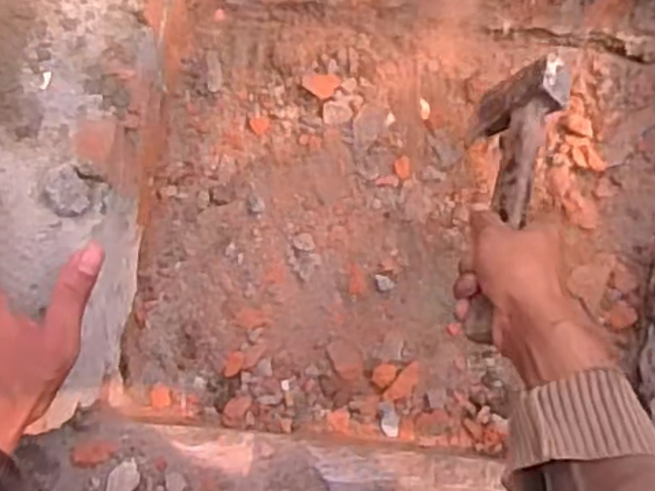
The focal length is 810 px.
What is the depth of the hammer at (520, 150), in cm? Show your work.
Edge pixels: (560, 52), (469, 337)
True size parallel to the image plane ≈ 24.8 cm
Apparent size = √((560 - 469)² + (337 - 52)²) = 299 px
Depth = focal length × true size / apparent size = 810 × 24.8 / 299 = 67.2 cm
